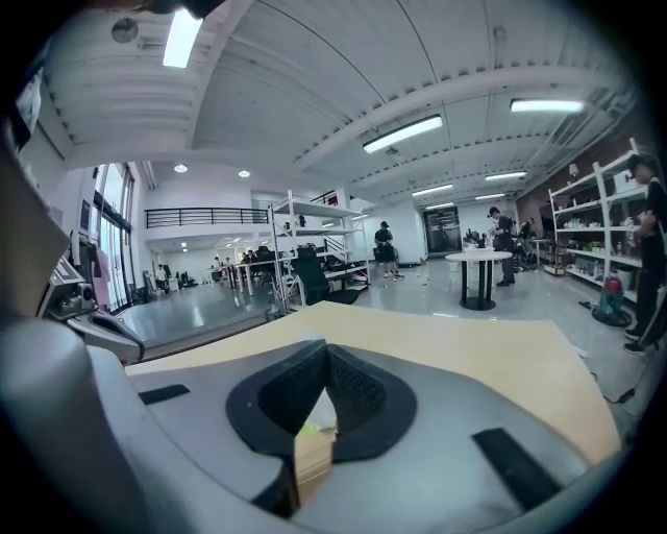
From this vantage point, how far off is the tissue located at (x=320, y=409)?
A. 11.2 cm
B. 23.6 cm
B. 23.6 cm
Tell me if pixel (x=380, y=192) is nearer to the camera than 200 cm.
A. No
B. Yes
A. No
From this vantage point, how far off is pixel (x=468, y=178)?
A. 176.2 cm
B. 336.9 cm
B. 336.9 cm
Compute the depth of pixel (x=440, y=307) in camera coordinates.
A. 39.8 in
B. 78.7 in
B. 78.7 in
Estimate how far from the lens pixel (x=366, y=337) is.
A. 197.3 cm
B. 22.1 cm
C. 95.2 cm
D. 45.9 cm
D. 45.9 cm
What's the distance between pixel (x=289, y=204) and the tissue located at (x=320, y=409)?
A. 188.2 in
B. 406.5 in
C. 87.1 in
C. 87.1 in
